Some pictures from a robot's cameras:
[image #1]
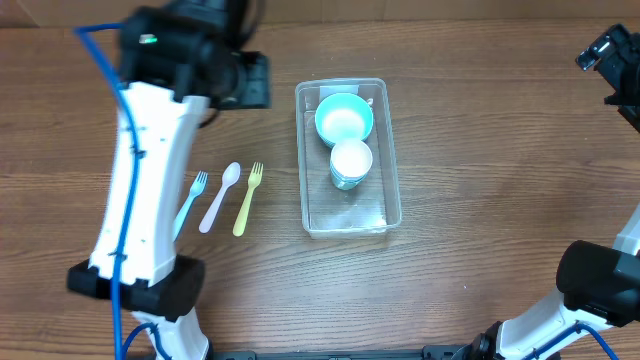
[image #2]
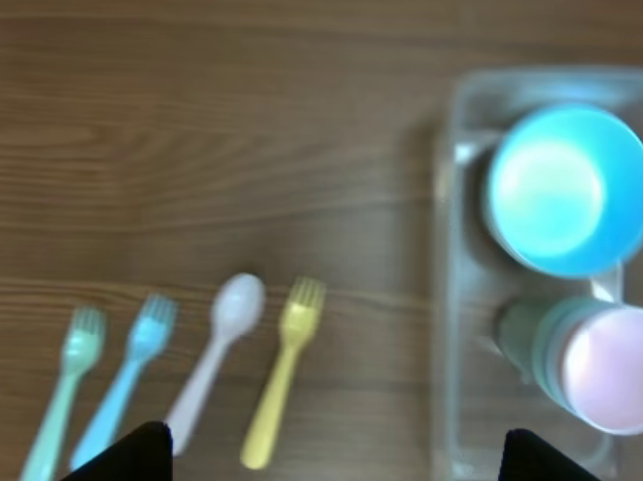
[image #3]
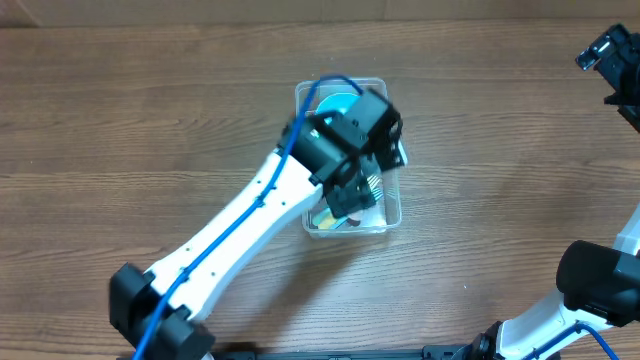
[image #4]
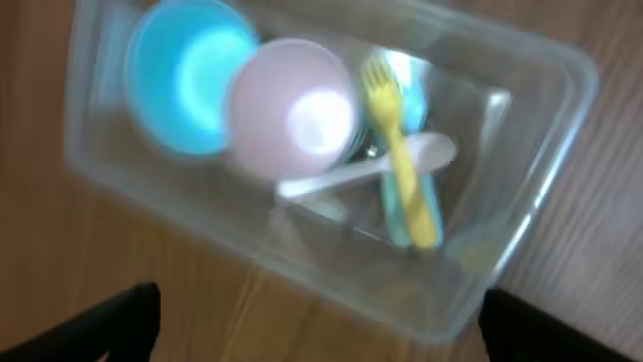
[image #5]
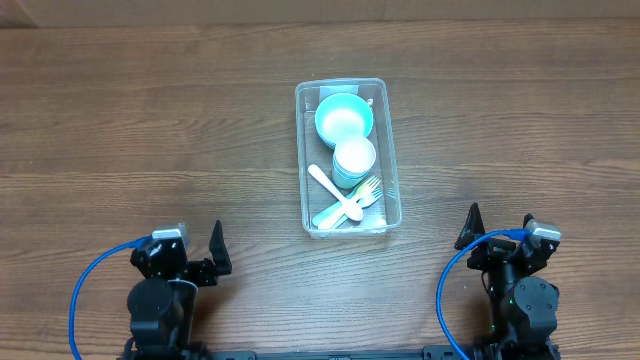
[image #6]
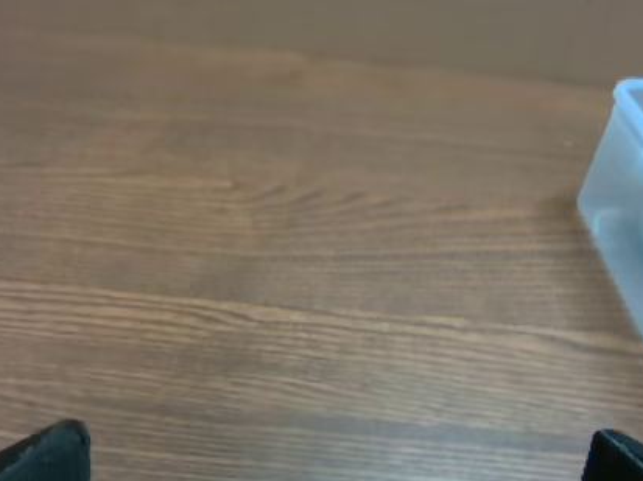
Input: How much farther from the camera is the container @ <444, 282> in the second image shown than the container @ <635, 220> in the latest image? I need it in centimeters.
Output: 9.6 centimeters
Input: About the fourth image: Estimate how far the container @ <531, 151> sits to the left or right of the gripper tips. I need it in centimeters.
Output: Right by 16.4 centimeters
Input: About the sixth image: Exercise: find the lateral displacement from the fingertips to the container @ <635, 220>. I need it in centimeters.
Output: Right by 18.9 centimeters
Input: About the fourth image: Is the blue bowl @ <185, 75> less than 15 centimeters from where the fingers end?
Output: No
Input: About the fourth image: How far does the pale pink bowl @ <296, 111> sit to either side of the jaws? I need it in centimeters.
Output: Left by 1.3 centimeters
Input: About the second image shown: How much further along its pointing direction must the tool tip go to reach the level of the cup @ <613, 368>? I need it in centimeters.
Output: 16.9 centimeters
